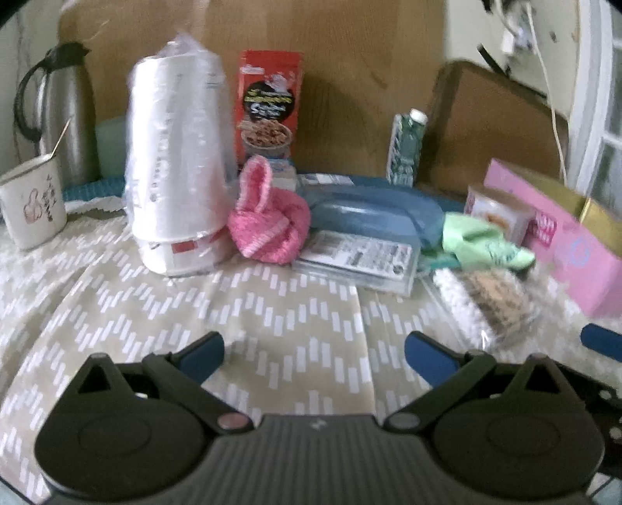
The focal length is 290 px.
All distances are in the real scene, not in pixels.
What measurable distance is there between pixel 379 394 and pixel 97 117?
2.059ft

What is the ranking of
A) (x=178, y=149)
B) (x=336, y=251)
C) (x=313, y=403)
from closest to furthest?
1. (x=313, y=403)
2. (x=178, y=149)
3. (x=336, y=251)

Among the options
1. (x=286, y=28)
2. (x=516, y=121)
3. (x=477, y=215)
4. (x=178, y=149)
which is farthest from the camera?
(x=516, y=121)

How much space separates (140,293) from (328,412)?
5.55 inches

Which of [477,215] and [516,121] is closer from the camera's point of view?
[477,215]

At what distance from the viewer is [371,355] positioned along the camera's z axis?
152 millimetres

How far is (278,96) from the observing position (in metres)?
0.329

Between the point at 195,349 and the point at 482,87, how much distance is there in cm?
58.1

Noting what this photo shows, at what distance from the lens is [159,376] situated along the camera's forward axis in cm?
7.2

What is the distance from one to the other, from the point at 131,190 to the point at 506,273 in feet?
0.907

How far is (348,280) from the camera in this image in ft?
0.649

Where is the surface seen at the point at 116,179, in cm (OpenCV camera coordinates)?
(-31.8, -13.6, 36.0)

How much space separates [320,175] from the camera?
0.365m

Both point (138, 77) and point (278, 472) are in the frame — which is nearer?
point (278, 472)

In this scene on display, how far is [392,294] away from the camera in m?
0.194

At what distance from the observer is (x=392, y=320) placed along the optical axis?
0.174 m

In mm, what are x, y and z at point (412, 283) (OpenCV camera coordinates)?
(69, 13, 203)

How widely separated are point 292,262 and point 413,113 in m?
0.360

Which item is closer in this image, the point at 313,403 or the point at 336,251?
the point at 313,403

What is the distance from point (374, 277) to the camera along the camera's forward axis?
0.189 meters

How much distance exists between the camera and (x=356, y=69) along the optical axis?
0.397 metres

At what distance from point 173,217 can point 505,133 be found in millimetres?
569

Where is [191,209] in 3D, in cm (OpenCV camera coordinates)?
(-8.1, -3.6, 17.2)
